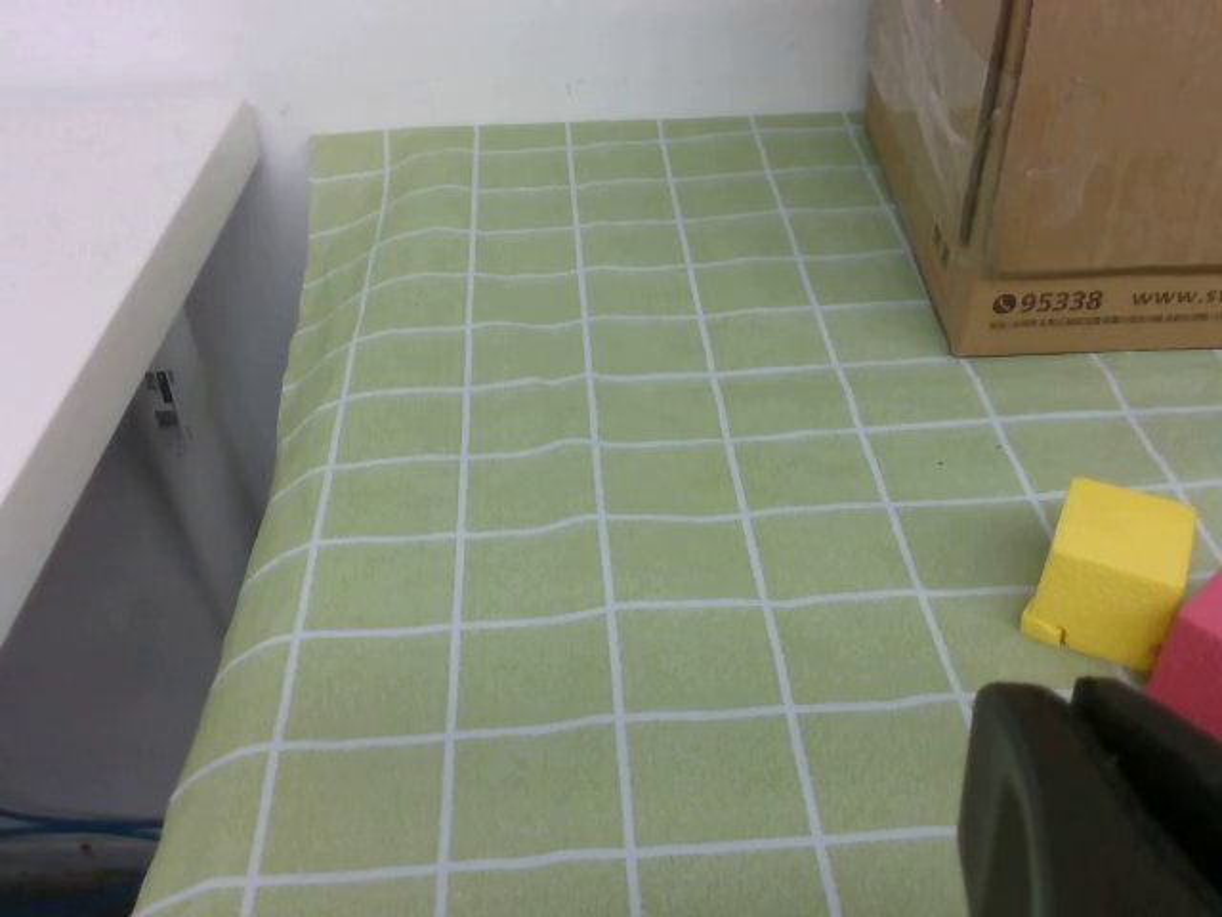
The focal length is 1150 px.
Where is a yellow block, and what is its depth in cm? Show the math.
Location: (1112, 575)
Edge pixels: (1087, 653), (1140, 494)
Apparent size = √((1140 - 1087)² + (653 - 494)²) = 168 px
True size ≈ 5.1 cm
Distance from the camera = focal length × true size / apparent size = 1150 × 5.1 / 168 = 34.9 cm
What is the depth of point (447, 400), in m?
0.461
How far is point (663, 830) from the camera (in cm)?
31.4
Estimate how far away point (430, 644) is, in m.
0.366
